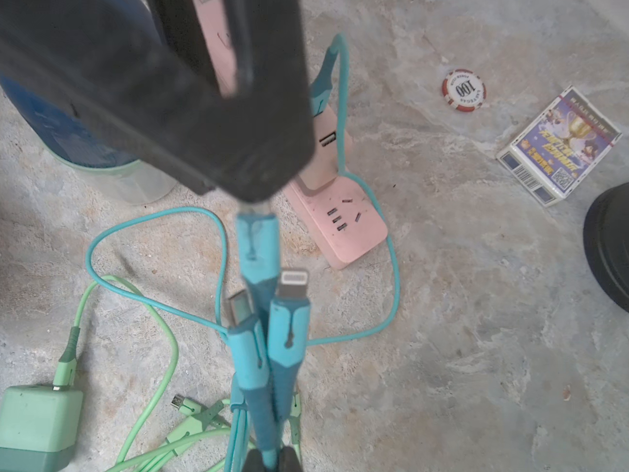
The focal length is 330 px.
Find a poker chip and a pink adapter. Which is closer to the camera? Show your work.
Poker chip: at (463, 85), depth: about 30.3 cm
Pink adapter: at (330, 203), depth: about 24.2 cm
Depths: 24.2 < 30.3
Closer to the camera: pink adapter
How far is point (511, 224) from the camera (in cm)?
28.1
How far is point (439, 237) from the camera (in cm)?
27.4
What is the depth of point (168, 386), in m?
0.235
